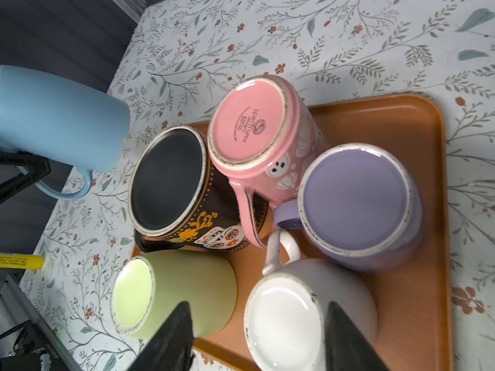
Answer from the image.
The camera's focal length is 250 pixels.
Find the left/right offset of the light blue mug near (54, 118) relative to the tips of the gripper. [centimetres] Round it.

18 cm to the left

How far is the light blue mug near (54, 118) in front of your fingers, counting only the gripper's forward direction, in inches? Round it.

about 7 in

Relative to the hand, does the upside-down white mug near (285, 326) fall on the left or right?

right

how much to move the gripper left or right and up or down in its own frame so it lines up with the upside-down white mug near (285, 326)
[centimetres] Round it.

2 cm to the right and 5 cm down

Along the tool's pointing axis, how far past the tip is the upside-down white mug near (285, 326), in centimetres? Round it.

about 3 cm

